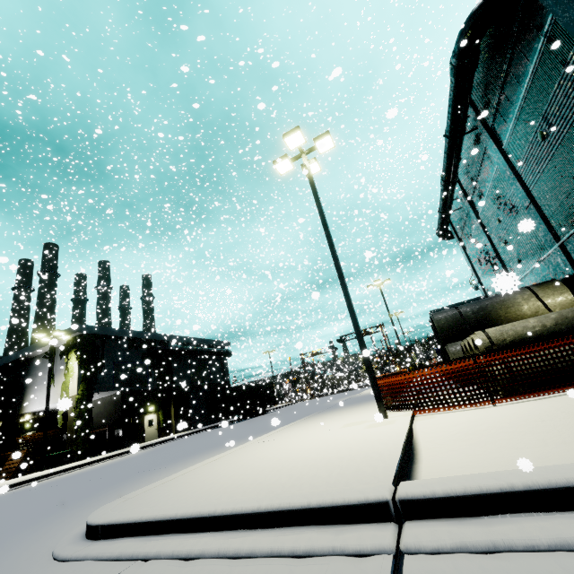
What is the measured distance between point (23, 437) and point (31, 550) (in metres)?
23.9

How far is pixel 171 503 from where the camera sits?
4.43 metres

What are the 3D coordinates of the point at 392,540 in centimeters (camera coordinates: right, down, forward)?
(91, 220, 249)

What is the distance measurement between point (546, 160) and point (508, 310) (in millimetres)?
6735

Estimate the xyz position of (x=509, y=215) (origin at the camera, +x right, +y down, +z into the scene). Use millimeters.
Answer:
(13614, -4355, 17531)

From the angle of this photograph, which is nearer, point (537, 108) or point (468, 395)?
point (468, 395)

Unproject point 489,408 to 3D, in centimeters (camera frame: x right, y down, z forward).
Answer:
(483, 290, 685)

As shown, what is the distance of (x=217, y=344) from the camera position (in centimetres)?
4081

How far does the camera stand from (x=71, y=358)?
24.5 m

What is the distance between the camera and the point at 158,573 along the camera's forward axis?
116 inches

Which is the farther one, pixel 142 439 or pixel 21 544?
pixel 142 439

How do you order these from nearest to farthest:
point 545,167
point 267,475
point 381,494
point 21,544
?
point 381,494
point 267,475
point 21,544
point 545,167

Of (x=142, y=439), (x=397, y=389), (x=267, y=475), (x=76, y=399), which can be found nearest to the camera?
(x=267, y=475)

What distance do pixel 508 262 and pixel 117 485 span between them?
24988 millimetres

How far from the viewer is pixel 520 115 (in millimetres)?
13016

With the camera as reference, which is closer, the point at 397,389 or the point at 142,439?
the point at 397,389

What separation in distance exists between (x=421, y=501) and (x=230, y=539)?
2.08m

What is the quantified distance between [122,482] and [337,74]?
12.4 metres

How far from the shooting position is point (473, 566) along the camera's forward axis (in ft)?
6.71

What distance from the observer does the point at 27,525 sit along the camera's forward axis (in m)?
6.48

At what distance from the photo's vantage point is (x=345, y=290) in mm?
9234

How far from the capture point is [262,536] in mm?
3057

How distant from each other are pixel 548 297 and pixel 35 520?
19345 millimetres
